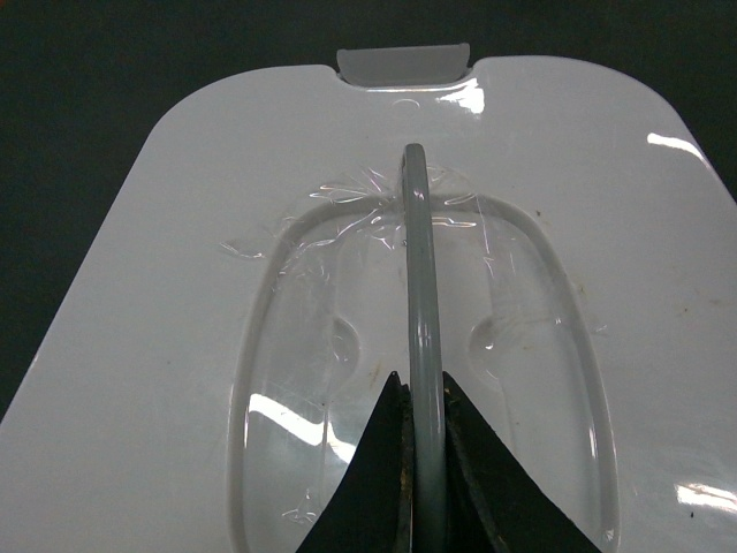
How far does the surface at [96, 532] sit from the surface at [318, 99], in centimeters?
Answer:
about 17.0 centimeters
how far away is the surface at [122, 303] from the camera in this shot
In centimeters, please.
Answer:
about 14.7 centimeters
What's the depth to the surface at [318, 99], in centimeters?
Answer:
about 19.9 centimeters
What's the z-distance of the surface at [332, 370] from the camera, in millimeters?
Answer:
about 130 millimeters
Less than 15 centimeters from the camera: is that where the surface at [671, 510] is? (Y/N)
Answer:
Y
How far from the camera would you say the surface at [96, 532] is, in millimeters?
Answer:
about 113 millimeters
